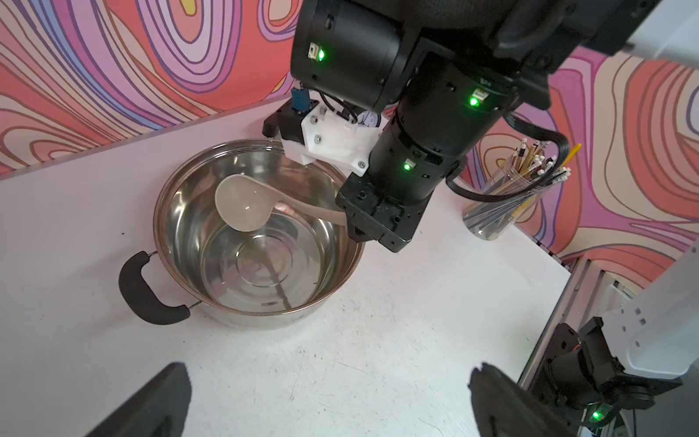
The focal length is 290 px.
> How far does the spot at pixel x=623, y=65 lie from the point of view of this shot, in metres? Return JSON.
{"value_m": 0.505}
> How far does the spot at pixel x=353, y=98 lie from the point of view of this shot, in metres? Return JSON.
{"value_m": 0.167}
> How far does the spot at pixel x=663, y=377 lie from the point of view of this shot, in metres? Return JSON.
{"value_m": 0.348}
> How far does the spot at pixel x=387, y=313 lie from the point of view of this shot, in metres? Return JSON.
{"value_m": 0.464}
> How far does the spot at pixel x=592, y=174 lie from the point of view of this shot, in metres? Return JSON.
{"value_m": 0.595}
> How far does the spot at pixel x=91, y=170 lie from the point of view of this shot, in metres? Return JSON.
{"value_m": 0.466}
